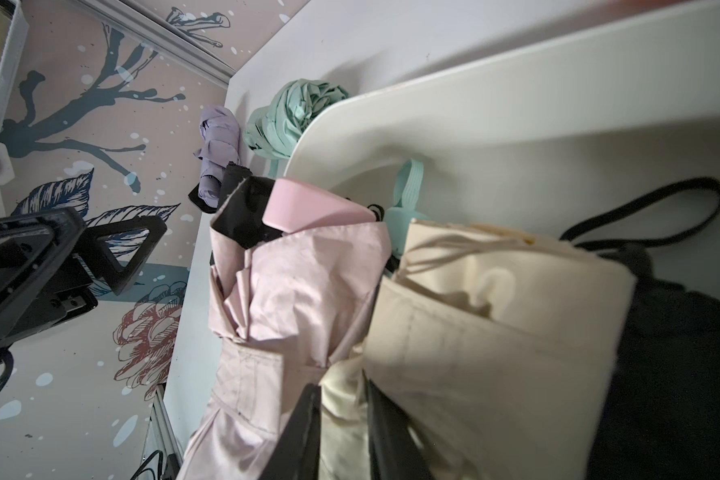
> How far would my fingertips travel in a straight line to get to the cream umbrella @ column 477, row 320 (centimeters)? Round it.
Straight-line range from the fingertips to the cream umbrella @ column 477, row 320: 5 centimeters.
